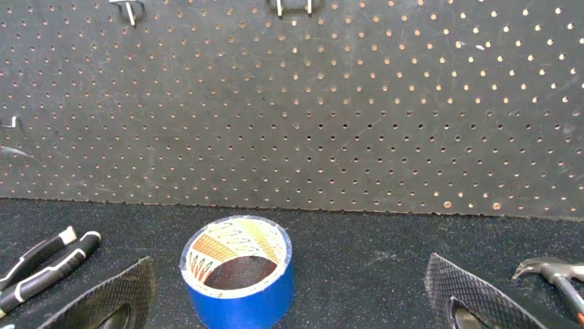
Is the tape roll at [239, 269] located at the right of the gripper, in this picture?
A) Yes B) No
Answer: B)
Measure how far the tape roll at [239, 269] sits above or below the gripper's centerline in the wrist view.
A) up by 15.4 centimeters B) down by 15.4 centimeters
Answer: B)
Would a 8 centimeters advance of the TCP along its approach vector fall short of the tape roll at [239, 269]?
A) No B) Yes
Answer: B)
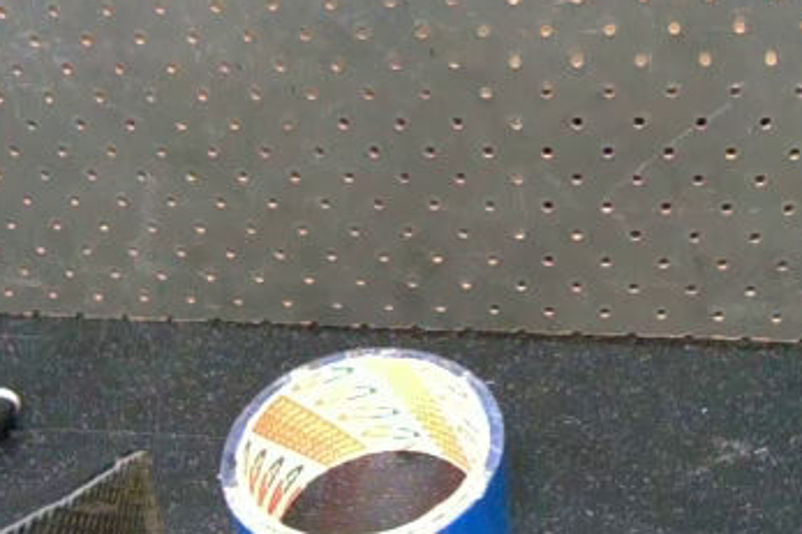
Is the tape roll at [368, 493] located at the right of the gripper, in this picture?
A) No B) Yes
Answer: A)
Measure how far the tape roll at [368, 493] sits above or below the gripper's centerline in the wrist view.
A) up by 15.3 centimeters B) down by 15.3 centimeters
Answer: B)
Would a 6.1 centimeters advance of the TCP along its approach vector fall short of the tape roll at [368, 493]?
A) Yes B) No
Answer: A)
